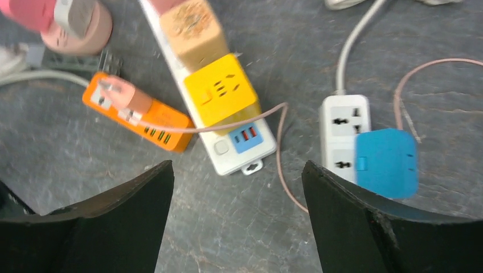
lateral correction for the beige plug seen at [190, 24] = 5.1 centimetres to the left
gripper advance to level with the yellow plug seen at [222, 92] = 10.7 centimetres
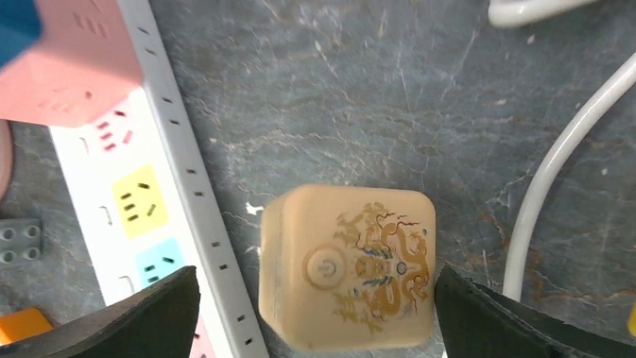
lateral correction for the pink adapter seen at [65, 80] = 11.5 centimetres to the left
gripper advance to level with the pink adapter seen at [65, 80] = 8.7 centimetres
